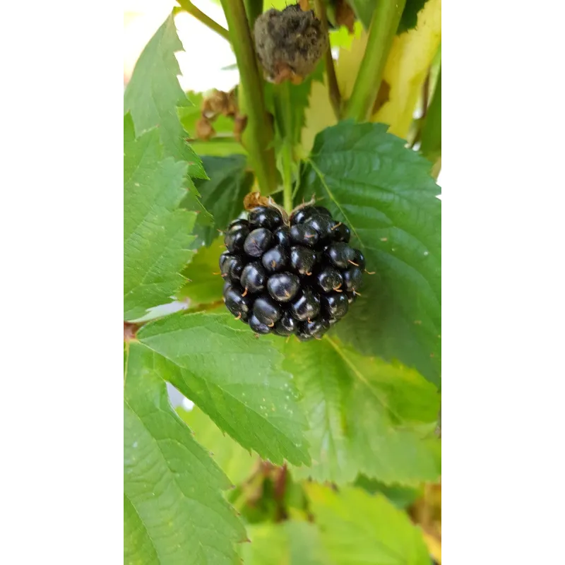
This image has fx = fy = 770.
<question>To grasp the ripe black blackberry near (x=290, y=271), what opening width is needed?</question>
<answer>Looks like 0.023 m.</answer>
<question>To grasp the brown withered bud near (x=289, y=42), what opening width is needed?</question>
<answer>That'd be about 0.013 m.</answer>
